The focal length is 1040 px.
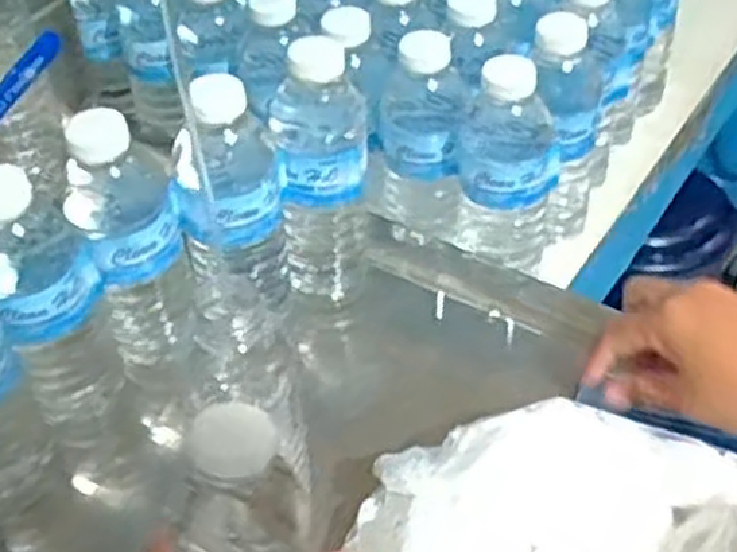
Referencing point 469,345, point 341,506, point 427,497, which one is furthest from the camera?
point 469,345

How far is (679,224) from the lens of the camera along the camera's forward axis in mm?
1457

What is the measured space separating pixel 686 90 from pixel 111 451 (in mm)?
561

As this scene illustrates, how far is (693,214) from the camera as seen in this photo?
1470 mm

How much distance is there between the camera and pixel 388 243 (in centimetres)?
70.0

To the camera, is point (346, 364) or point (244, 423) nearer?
point (244, 423)

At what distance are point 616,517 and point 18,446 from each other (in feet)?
1.06

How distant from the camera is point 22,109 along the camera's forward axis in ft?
2.23

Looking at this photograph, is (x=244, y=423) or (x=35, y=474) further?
(x=35, y=474)

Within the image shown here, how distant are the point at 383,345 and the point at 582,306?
127mm

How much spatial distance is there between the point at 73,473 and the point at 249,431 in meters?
0.26

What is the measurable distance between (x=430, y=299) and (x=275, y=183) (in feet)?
0.45

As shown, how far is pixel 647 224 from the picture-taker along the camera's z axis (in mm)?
832

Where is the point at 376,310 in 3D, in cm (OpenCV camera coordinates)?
(0.5, 2.2, 66.5)

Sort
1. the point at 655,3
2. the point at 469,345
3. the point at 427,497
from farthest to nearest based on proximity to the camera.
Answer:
the point at 655,3, the point at 469,345, the point at 427,497

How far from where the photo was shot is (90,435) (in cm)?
61.3

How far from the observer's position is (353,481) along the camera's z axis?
0.58 m

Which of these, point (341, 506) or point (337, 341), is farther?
point (337, 341)

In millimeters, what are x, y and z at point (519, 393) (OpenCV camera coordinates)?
(90, 70, 621)

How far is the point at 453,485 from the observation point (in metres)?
0.50

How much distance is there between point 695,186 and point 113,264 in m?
1.12

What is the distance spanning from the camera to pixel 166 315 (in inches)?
24.04

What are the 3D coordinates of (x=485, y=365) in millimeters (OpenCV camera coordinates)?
(71, 54, 634)
